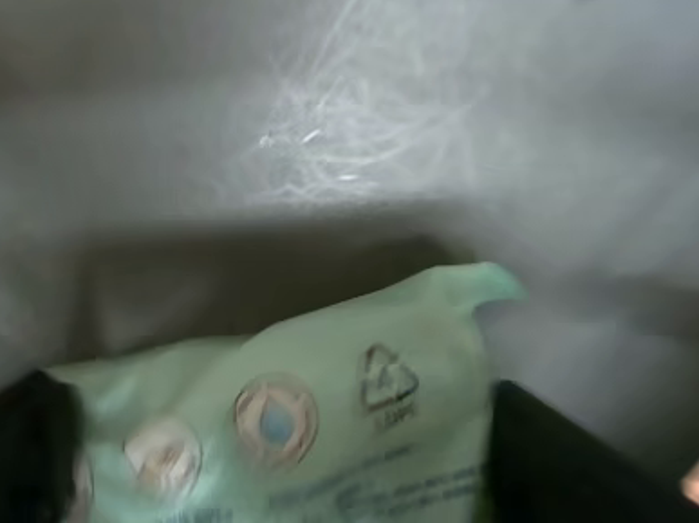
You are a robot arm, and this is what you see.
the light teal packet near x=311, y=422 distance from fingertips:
0.9 in.
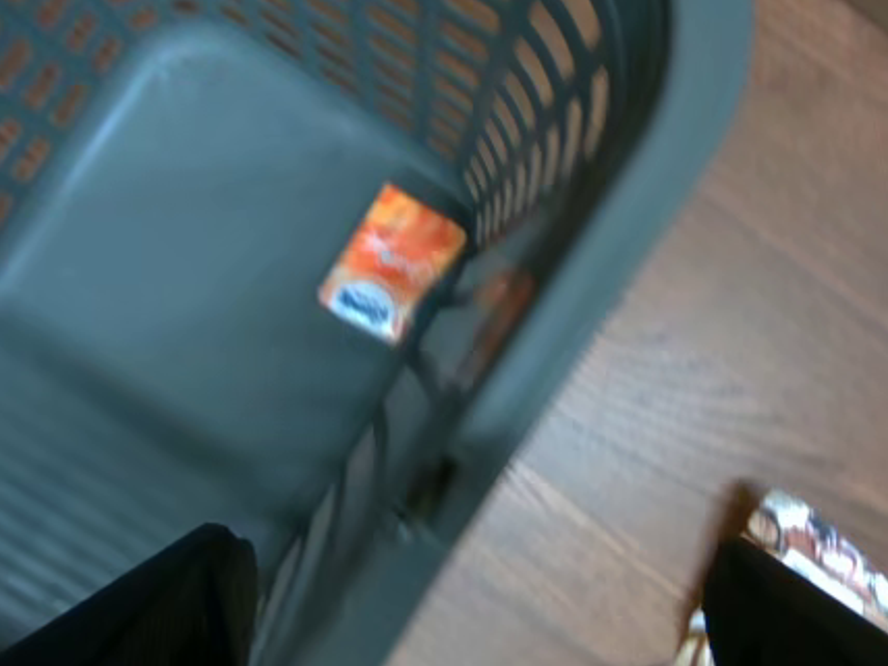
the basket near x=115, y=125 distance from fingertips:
15.3 in.
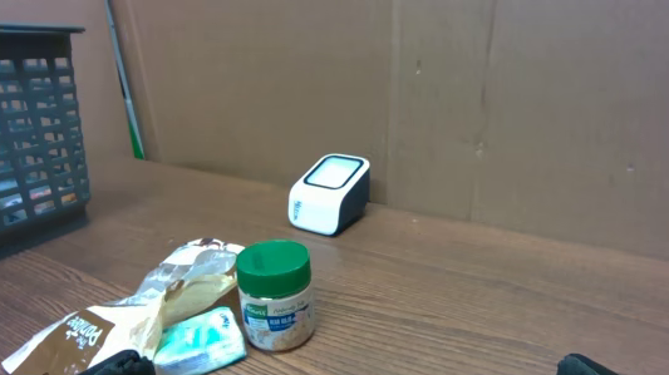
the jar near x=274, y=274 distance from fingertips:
10.1 in.
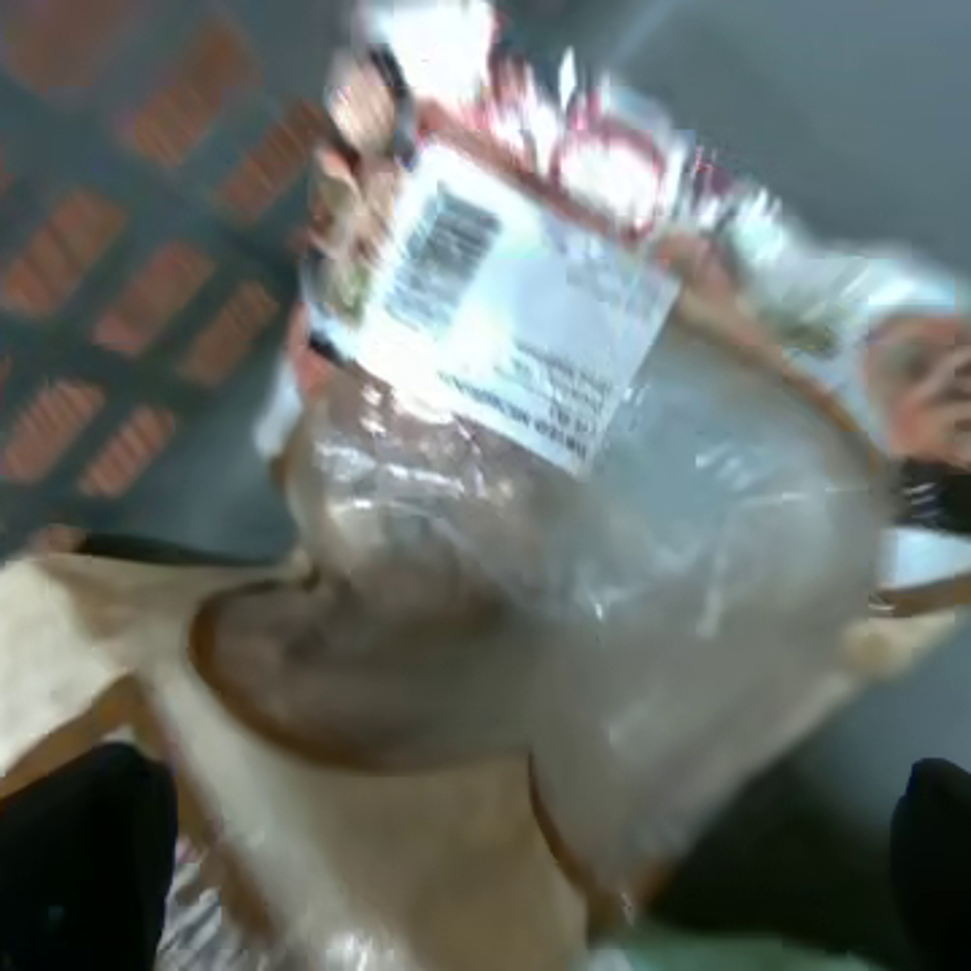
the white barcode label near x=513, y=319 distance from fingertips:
3.1 in.
